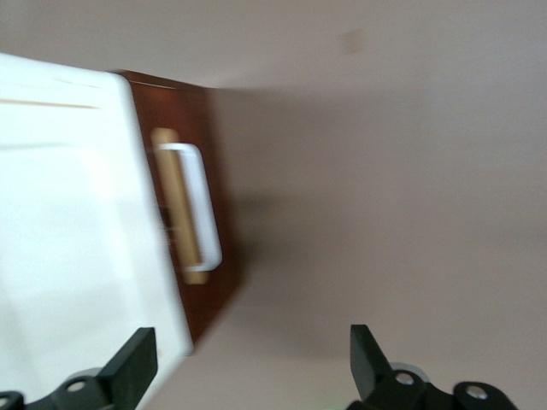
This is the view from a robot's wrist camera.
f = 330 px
Q: Please determine how far apart the surface at 508,124 and the surface at 44,313 are. Report lengths in cm.
A: It's about 55.9 centimetres.
Q: Please determine how far apart the surface at 139,255 and the surface at 138,205 are. Report lengths in cm.
A: It's about 5.3 centimetres.
Q: Please determine how far apart the surface at 22,106 and the surface at 504,213 are. Report lengths in cm.
A: It's about 56.6 centimetres.
